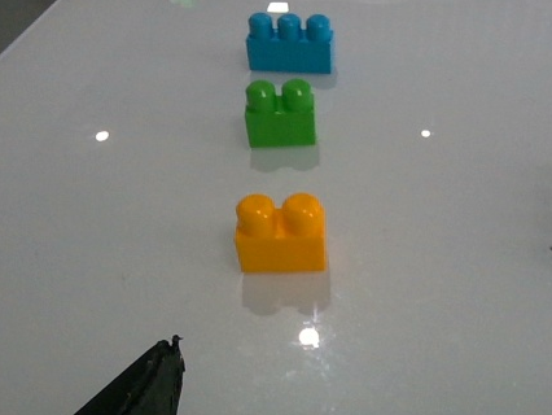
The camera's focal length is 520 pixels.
Measured from the camera, the point at [530, 170] is 44.7 centimetres away.
Seen from the camera, the point at [401, 179] lies at a depth of 45.5 centimetres.
From the viewpoint of this photo, the point at [132, 234] is 43.8 centimetres away.
The straight-line distance between the point at [401, 179] and the point at [184, 272] is 20.2 centimetres.
By my estimate, the point at [363, 200] is 44.0 centimetres from the camera.
In this image, the depth of the point at [436, 208] is roughly 42.5 centimetres.
